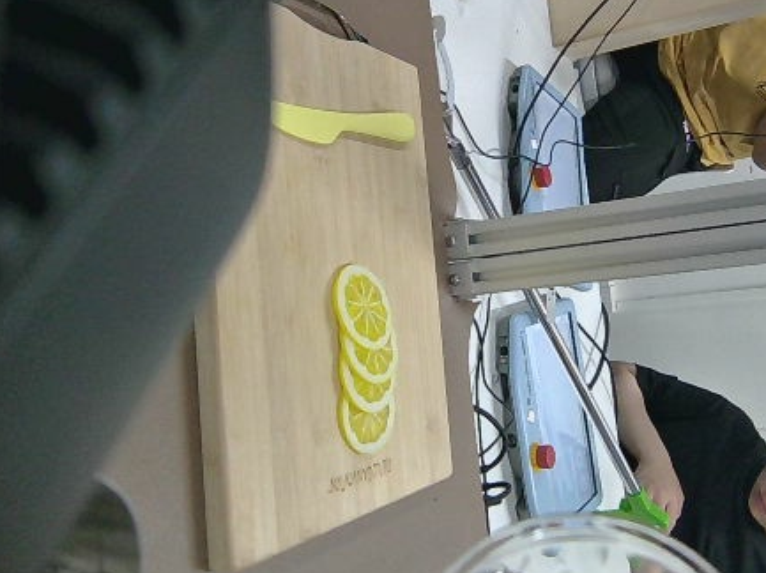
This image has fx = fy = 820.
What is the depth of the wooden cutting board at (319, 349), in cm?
52.1
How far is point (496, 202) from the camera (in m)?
1.055
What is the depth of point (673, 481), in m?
1.469
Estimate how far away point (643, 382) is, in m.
1.646
